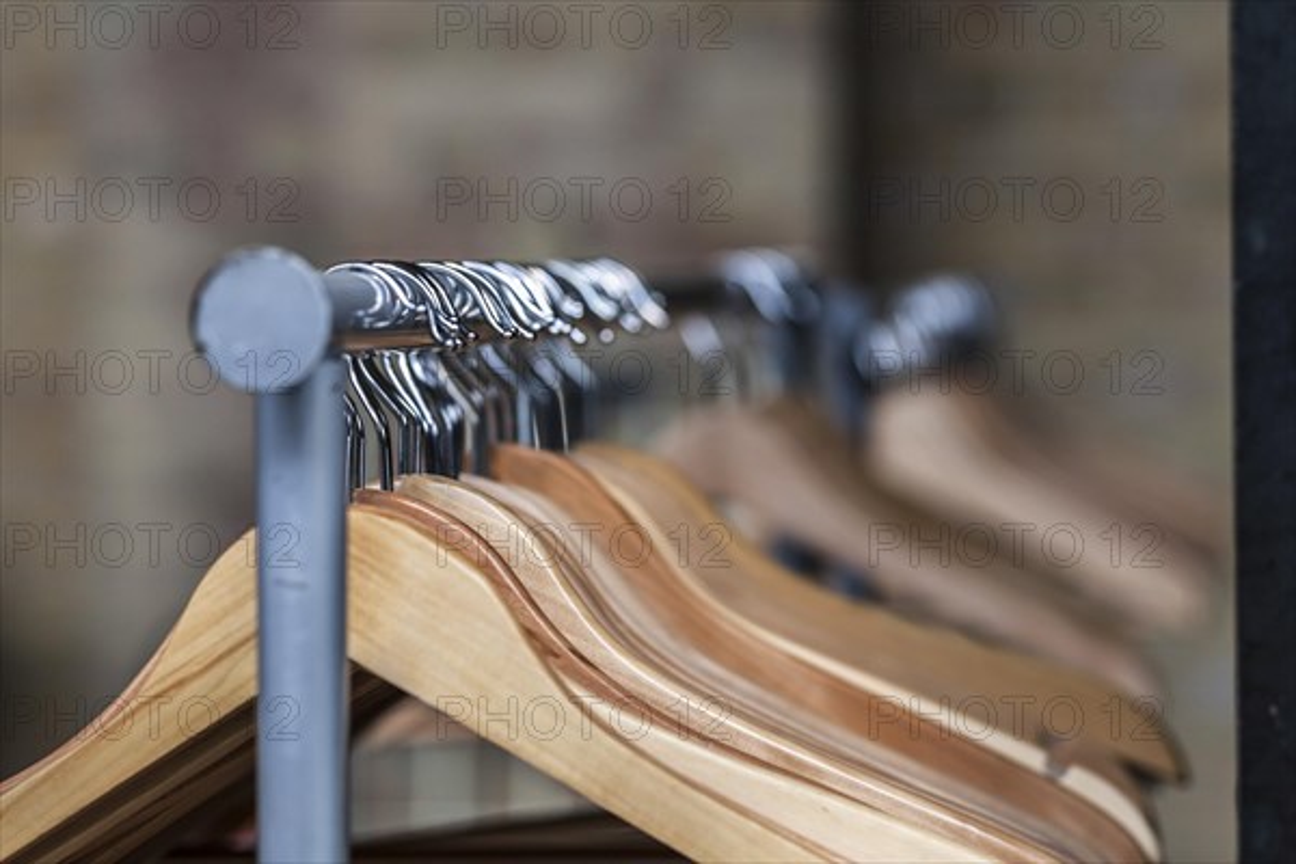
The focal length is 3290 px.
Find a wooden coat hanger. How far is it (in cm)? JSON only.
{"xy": [882, 629], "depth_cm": 110.3}
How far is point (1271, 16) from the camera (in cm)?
96.7
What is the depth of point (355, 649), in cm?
85.4
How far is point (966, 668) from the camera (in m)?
1.119
